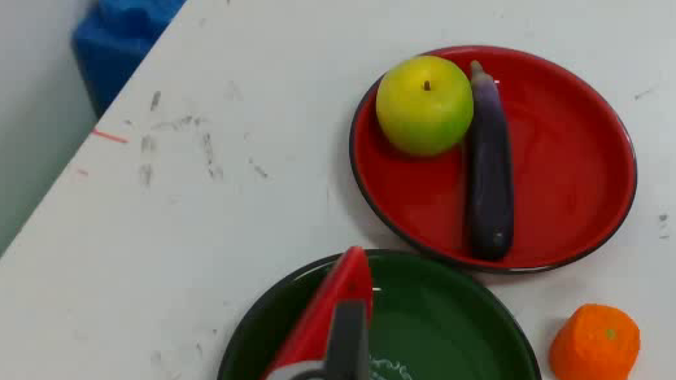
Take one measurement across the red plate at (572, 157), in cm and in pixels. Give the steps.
True size ≈ 24.0 cm
Edge pixels: (350, 158), (633, 158)
Size in the image = 633 - 350 = 283 px
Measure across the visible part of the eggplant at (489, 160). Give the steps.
True size ≈ 3.3 cm
Edge pixels: (470, 160), (510, 160)
Size in the image = 510 - 470 = 40 px
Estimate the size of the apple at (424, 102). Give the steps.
True size ≈ 8.4 cm
Edge pixels: (424, 56), (424, 156)
Size in the image = 156 - 56 = 100 px
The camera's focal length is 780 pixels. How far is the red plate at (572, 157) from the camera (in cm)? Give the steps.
Depth = focal length × true size / size in the image = 780 × 24.0 / 283 = 66.1 cm
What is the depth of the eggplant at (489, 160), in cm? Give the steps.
Depth = focal length × true size / size in the image = 780 × 3.3 / 40 = 64.3 cm
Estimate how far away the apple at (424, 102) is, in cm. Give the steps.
Depth = focal length × true size / size in the image = 780 × 8.4 / 100 = 65.5 cm
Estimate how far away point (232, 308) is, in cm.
58.2
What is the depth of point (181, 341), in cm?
56.3
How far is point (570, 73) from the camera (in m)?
0.71
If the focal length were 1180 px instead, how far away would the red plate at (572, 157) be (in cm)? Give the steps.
Depth = focal length × true size / size in the image = 1180 × 24.0 / 283 = 100.1 cm
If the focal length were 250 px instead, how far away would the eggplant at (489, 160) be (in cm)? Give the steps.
Depth = focal length × true size / size in the image = 250 × 3.3 / 40 = 20.6 cm
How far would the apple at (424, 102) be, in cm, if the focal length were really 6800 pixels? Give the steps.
Depth = focal length × true size / size in the image = 6800 × 8.4 / 100 = 571.2 cm
